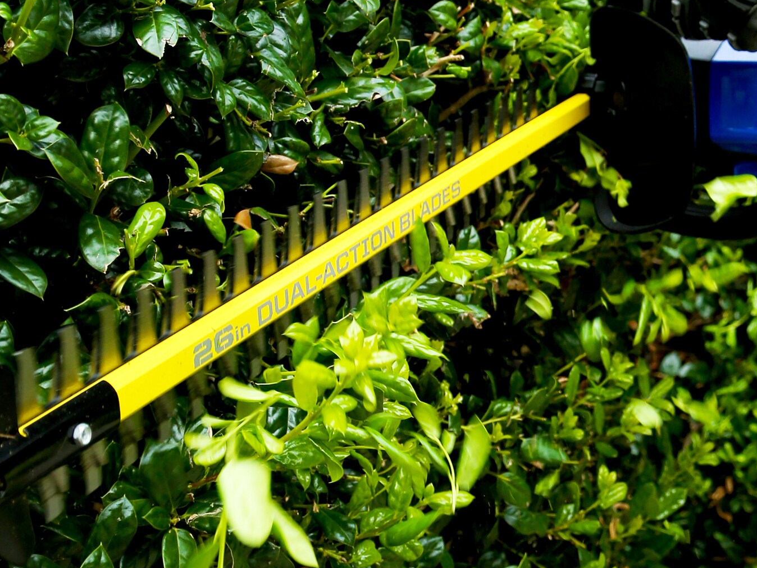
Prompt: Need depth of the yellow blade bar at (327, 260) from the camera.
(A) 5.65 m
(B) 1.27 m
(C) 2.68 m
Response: B

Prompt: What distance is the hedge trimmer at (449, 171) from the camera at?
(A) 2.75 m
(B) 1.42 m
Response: B

